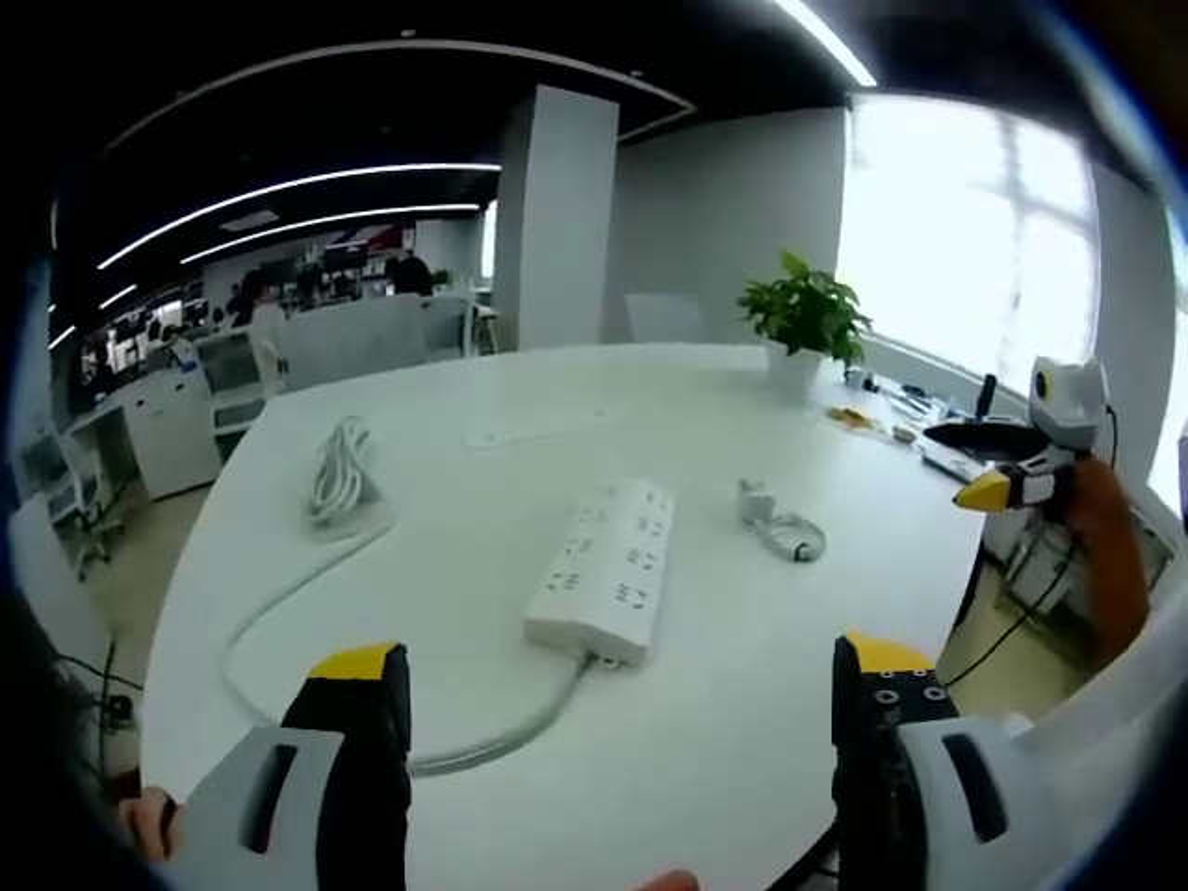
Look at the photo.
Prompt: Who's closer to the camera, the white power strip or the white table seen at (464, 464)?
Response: the white power strip

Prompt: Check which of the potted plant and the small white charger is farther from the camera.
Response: the potted plant

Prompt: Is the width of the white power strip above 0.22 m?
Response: no

